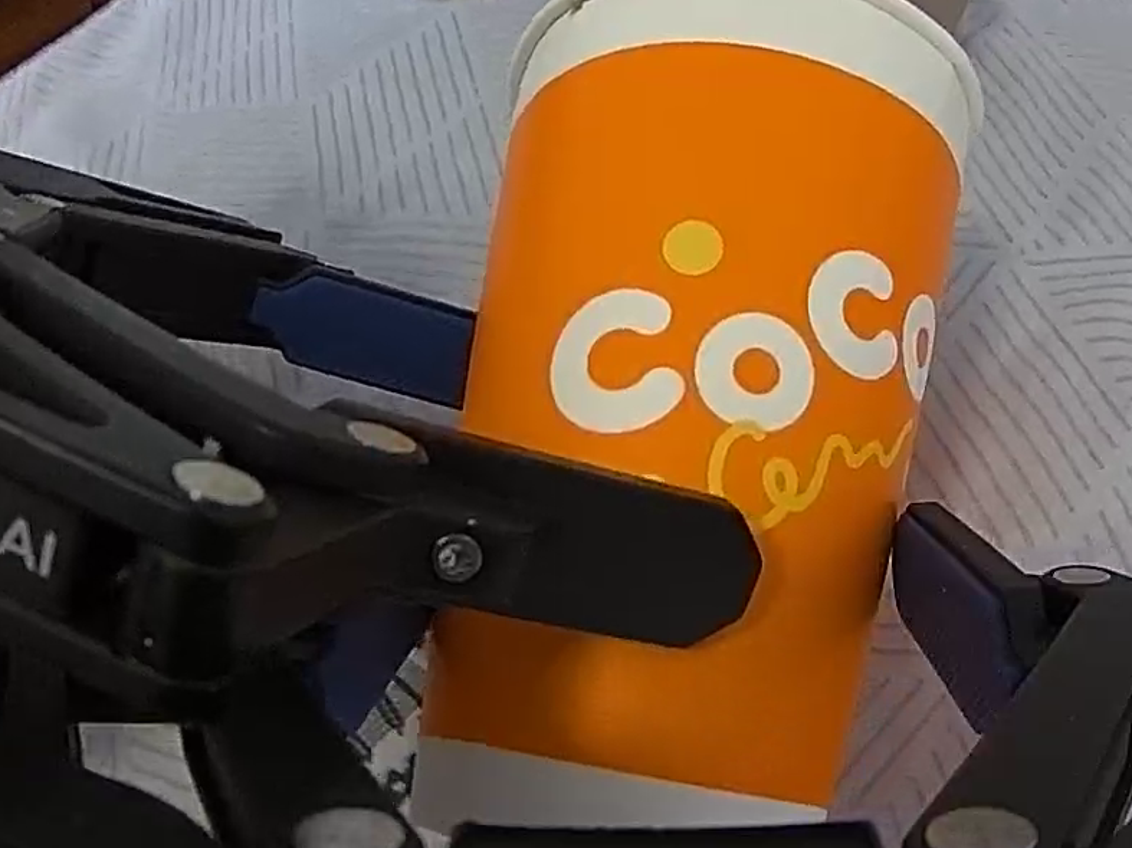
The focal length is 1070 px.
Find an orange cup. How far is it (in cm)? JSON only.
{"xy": [738, 137], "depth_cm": 14.1}
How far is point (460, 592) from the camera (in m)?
0.100
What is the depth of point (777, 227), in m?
0.138
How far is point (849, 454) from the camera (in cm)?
13.3
